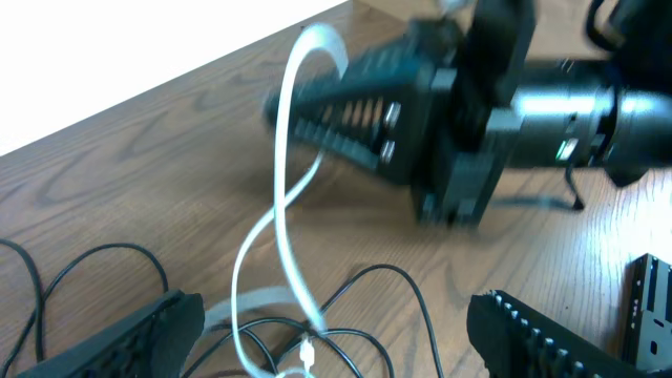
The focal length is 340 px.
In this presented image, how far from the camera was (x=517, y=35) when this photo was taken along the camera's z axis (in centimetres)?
11.4

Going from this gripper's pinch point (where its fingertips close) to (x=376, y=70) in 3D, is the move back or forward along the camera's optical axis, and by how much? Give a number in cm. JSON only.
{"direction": "forward", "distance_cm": 5.3}

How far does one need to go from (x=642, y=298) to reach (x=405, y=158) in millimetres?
442

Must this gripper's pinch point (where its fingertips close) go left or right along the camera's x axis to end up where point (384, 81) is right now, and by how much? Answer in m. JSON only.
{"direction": "right", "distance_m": 0.020}

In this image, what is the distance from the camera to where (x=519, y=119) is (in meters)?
0.120

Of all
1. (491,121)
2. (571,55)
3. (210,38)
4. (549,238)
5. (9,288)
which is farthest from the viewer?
(571,55)

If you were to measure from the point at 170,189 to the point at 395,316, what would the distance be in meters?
0.320

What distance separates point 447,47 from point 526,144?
2.21 inches

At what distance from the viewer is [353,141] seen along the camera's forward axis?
0.165 meters

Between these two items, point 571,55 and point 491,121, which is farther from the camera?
point 571,55

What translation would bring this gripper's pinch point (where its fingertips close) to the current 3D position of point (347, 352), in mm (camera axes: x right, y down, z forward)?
(10, 131, 249)

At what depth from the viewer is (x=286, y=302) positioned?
36.7 cm

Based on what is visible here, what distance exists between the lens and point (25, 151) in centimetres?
44.8

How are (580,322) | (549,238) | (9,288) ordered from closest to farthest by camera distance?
(9,288) → (580,322) → (549,238)

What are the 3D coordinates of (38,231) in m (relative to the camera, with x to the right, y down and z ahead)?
(-0.340, 0.047, 0.382)

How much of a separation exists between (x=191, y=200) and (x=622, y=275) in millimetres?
572

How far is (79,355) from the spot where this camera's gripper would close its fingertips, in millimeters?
57

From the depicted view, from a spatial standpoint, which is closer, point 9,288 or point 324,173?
point 9,288

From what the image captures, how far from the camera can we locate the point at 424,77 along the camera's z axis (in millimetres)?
135

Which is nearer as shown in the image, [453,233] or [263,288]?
[263,288]

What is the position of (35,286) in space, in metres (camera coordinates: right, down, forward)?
(-0.307, 0.098, 0.342)

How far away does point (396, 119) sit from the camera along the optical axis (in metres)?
0.148

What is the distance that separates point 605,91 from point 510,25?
0.067 m

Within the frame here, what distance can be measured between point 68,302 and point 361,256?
31.0cm

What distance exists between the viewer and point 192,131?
20.07 inches

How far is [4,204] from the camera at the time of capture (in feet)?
1.302

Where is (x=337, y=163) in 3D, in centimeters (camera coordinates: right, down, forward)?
(-0.1, -3.9, 50.6)
